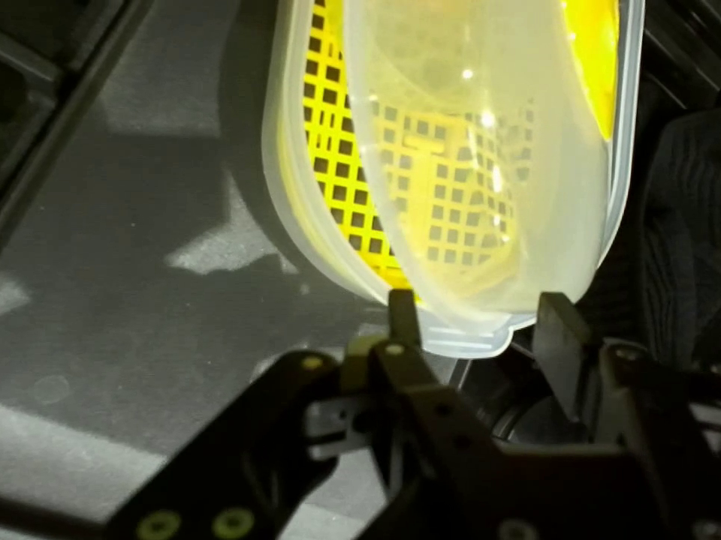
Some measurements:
(1) In terms of depth, which comes first from the camera: the dark ribbed cloth @ (720, 241) or pixel (95, 418)?
Solution: pixel (95, 418)
(2) Tell me the distance between the dark flat plate @ (119, 202) and the dark ribbed cloth @ (720, 241). (Unit: mm)
Solution: 352
(3) Checking: how far is pixel (643, 251) from my camera right now, in mm?
Solution: 253
(4) Pixel (332, 311) is further than the dark flat plate @ (119, 202) by how much, in mm?
Solution: 42
(5) Give the 3D distance separating pixel (332, 311) and pixel (150, 372). (Unit: mm)
Solution: 88
